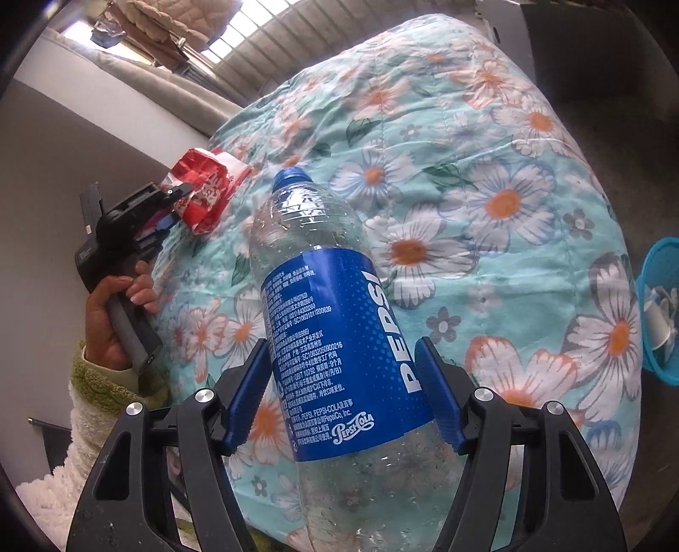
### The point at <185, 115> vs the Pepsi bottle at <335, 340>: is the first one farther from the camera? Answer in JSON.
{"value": true}

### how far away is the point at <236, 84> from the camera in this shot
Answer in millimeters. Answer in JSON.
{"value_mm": 1655}

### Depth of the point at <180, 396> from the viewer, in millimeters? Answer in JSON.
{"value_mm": 218}

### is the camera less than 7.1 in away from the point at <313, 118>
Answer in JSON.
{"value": false}

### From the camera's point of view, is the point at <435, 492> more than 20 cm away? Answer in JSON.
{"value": false}

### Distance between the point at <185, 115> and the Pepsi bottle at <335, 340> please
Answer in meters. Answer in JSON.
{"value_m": 1.41}

